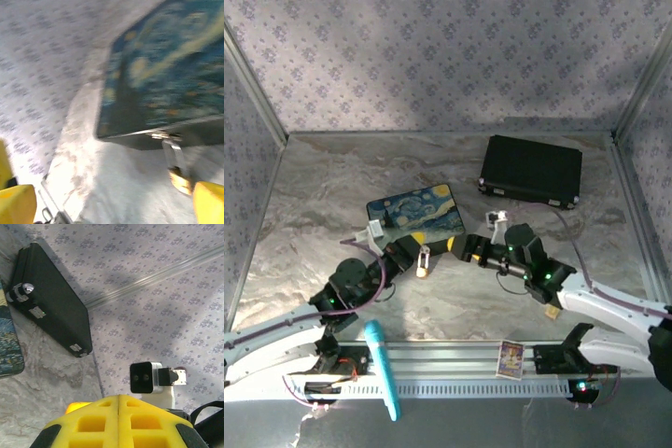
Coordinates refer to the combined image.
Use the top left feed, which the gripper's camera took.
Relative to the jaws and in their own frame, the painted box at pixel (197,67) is 3.0 in right, 1.2 in up and 4.6 in forward.
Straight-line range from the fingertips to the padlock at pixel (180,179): 6.7 in.
